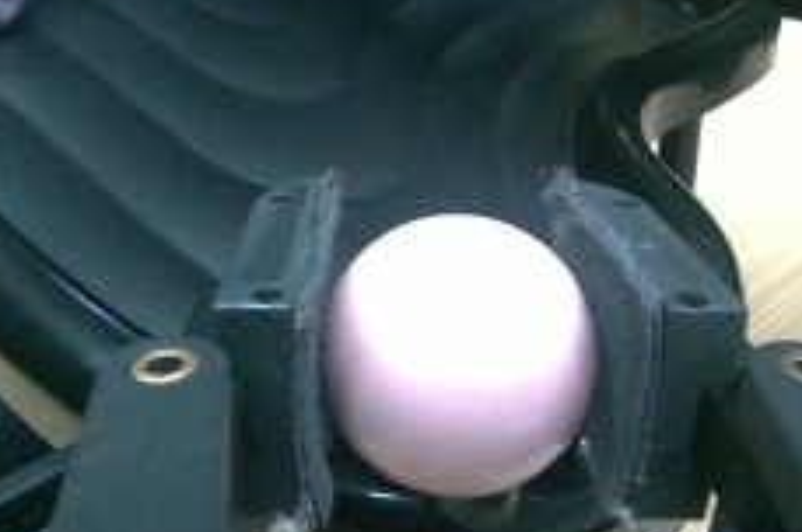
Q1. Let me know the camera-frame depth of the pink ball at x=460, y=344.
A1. It's about 8.1 cm away.

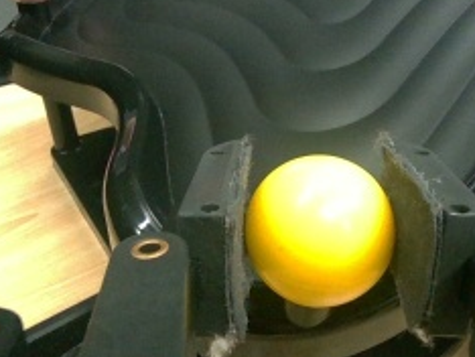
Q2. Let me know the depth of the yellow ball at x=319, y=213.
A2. It's about 8.2 cm away.

